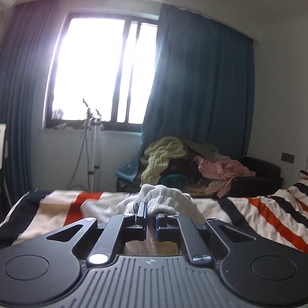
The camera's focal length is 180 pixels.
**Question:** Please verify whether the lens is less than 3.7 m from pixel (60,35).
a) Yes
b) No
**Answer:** a)

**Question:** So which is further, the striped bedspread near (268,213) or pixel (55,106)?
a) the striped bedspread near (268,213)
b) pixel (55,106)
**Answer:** b)

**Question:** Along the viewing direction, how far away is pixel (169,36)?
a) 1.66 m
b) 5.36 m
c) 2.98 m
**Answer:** a)

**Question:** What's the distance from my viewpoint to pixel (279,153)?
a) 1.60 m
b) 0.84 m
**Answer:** a)

